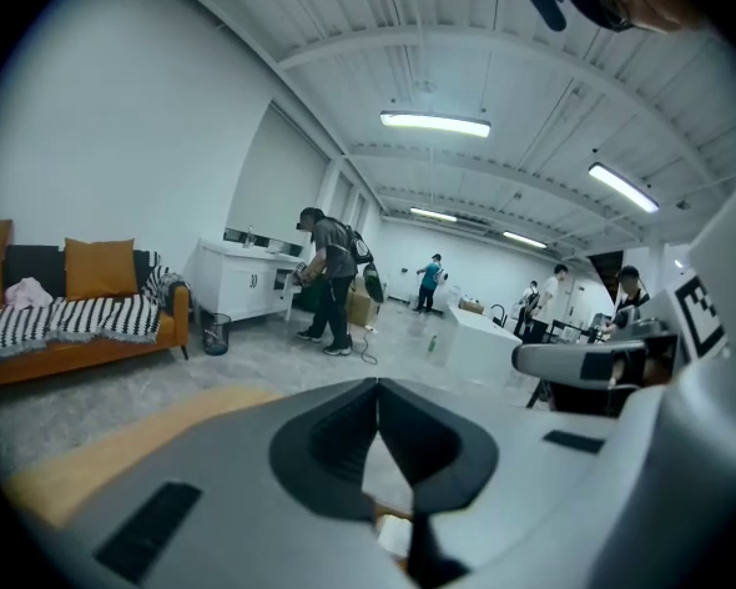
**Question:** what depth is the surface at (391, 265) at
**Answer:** The surface at (391, 265) sits 5.0 m from the camera.

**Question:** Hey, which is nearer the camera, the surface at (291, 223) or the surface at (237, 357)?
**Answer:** Between the surface at (291, 223) and the surface at (237, 357), the one closer to the camera is the surface at (237, 357).

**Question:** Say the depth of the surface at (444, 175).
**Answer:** Looking through the camera, the surface at (444, 175) is about 2.9 m away.

